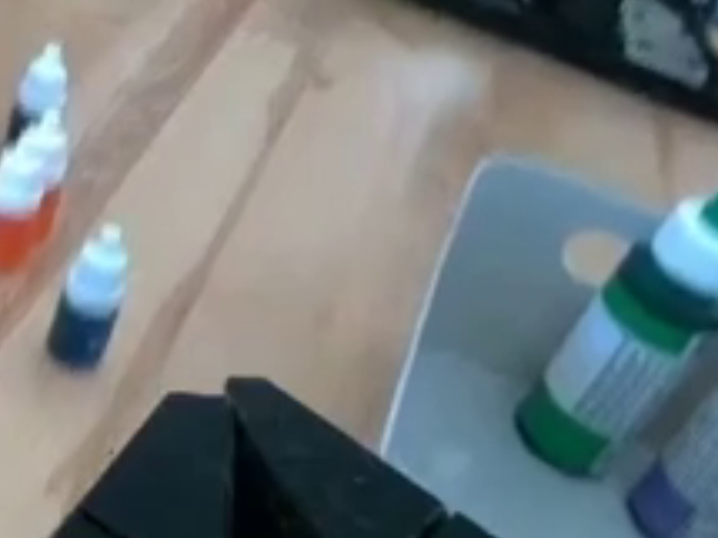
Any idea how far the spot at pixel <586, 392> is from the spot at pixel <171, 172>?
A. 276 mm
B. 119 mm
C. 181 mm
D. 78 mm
C
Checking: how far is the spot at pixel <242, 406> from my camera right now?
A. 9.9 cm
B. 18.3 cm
A
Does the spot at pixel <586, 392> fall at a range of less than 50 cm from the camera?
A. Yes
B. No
A
